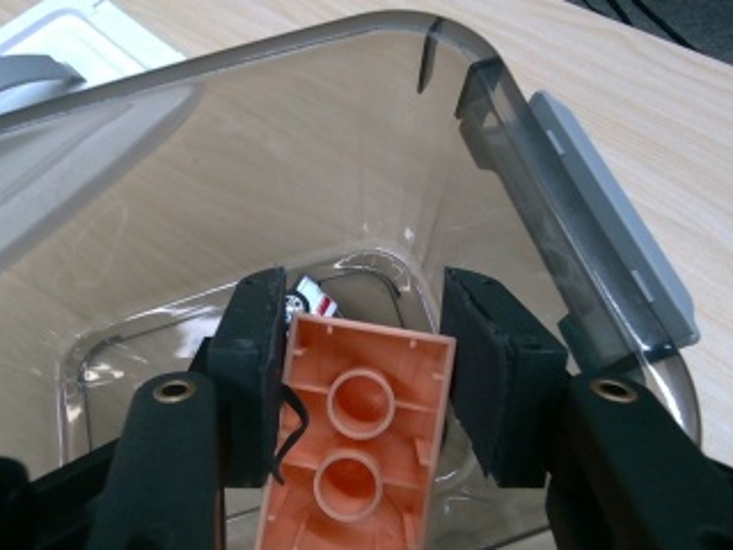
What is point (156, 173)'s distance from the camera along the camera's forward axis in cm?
19.6

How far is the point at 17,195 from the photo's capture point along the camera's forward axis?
0.573 feet

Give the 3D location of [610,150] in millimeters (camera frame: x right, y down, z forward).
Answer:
(139, -72, 299)

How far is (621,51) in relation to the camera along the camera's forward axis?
33.1cm

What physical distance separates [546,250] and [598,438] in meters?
0.088

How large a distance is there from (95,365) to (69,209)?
93 mm

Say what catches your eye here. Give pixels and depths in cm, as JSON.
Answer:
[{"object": "orange brick", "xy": [358, 441], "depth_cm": 9.3}]

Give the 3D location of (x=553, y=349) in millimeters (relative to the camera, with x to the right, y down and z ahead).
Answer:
(27, 11, 77)

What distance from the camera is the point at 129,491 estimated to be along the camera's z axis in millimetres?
51

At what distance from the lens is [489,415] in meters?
0.082

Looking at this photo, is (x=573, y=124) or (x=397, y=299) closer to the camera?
(x=573, y=124)

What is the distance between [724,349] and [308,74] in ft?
0.752

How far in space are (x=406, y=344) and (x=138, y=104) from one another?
0.424 ft

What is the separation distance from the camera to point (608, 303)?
124 millimetres

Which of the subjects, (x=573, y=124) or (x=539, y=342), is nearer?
(x=539, y=342)

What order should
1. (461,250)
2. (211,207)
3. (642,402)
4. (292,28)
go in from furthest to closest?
(292,28) > (211,207) > (461,250) > (642,402)

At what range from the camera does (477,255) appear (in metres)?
0.192

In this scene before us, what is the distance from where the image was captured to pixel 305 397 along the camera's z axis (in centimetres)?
9.4
